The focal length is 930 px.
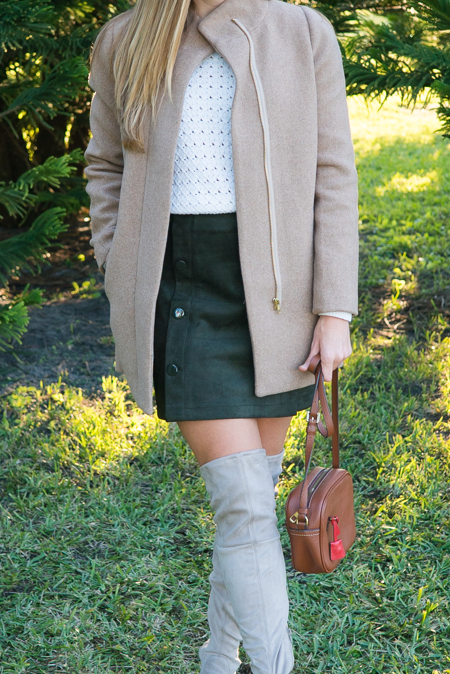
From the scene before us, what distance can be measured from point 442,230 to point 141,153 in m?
4.91

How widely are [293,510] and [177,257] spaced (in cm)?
61

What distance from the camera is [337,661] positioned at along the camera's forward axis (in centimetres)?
258

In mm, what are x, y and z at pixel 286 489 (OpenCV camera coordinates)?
(231, 565, 3526)

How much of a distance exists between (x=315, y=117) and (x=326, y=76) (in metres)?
0.10

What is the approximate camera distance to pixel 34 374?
455cm

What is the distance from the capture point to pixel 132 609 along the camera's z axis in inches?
112

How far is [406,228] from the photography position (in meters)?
6.79

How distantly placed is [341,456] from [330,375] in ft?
5.55

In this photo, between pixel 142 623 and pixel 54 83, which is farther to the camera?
pixel 54 83

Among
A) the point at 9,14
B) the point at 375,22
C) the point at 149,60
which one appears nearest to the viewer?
the point at 149,60

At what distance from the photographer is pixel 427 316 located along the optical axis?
5091mm

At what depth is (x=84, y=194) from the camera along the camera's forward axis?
5.07 metres

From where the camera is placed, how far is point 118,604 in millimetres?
2858

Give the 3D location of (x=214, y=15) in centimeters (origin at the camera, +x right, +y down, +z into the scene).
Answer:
(-2, -72, 205)

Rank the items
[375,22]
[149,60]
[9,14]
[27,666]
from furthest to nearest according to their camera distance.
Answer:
[375,22] > [9,14] > [27,666] > [149,60]

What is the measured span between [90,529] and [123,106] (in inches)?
65.8

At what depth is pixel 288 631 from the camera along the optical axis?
240 cm

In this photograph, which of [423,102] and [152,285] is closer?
[152,285]

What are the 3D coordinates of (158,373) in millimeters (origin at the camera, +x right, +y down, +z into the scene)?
(-152, 81, 2135)

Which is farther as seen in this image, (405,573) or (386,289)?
(386,289)

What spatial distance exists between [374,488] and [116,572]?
101cm

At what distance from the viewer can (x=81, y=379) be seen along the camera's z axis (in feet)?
14.8
